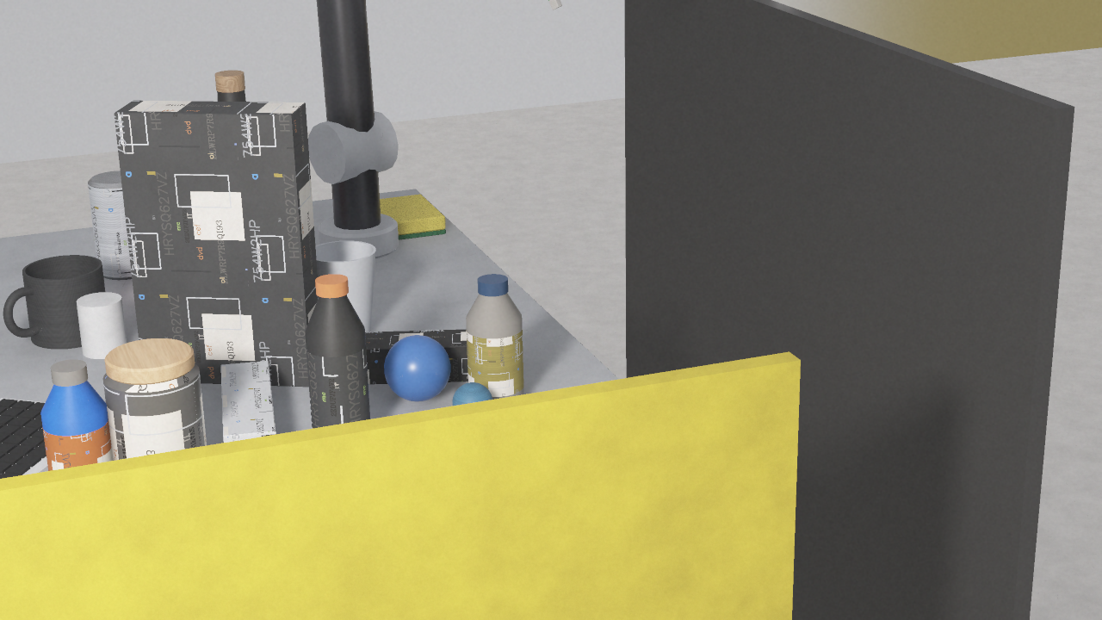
What's the depth of the jar seen at [153, 398] in this frame?
Answer:
I'd estimate 1.49 m.
What's the depth of the box seen at [246, 401] in this frame?
Answer:
I'd estimate 1.65 m.
What's the depth of the mug seen at [55, 299] in this frame?
Answer:
I'd estimate 1.87 m.
